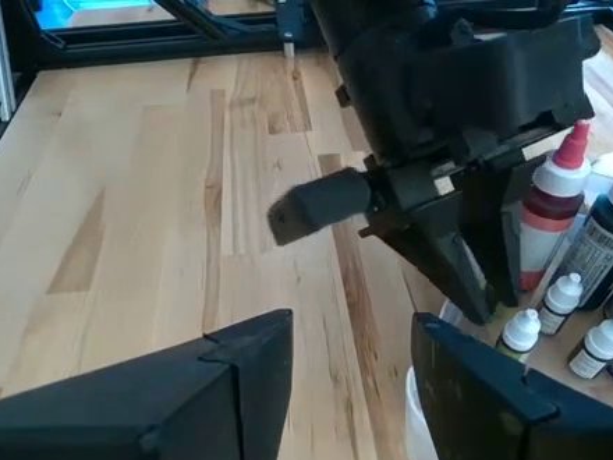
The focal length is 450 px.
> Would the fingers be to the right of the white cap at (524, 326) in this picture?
No
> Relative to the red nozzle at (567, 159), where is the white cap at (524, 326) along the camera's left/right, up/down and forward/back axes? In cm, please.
2 cm to the left, 9 cm down, 1 cm forward
